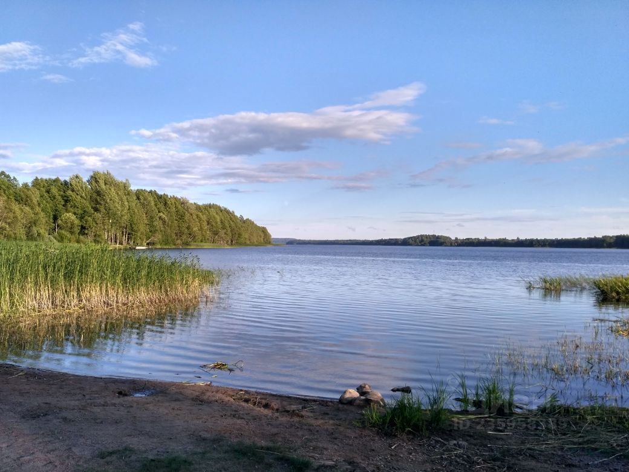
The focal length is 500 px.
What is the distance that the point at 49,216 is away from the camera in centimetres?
6625

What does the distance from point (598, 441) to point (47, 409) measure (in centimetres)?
694

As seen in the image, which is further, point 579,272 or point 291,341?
point 579,272

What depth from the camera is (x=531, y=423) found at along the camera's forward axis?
6.75 meters

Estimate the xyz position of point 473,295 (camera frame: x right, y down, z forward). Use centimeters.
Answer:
(849, 319, 2669)

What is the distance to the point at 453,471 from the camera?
5055 millimetres

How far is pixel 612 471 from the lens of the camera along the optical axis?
5.16 m

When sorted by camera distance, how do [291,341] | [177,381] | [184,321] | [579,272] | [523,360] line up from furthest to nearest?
[579,272]
[184,321]
[291,341]
[523,360]
[177,381]

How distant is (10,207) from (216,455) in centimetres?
5551

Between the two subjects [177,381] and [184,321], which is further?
[184,321]

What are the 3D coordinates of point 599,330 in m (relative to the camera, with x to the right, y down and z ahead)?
(9.35, 3.11, 16.39)

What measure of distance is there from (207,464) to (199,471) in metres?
0.19

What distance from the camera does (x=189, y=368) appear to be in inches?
429

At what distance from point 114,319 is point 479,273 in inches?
1420

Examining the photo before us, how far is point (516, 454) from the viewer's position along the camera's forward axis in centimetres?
560

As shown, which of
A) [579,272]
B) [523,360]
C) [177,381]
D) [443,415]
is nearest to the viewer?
[443,415]

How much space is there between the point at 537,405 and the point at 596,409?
126 cm

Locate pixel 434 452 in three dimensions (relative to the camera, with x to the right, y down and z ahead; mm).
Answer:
(1337, 2415, 5555)

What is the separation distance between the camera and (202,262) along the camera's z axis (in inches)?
2163

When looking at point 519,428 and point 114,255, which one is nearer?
point 519,428

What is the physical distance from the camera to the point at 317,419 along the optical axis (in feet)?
22.9

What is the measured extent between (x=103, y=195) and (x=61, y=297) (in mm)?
59081

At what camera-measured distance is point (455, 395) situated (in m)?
8.97
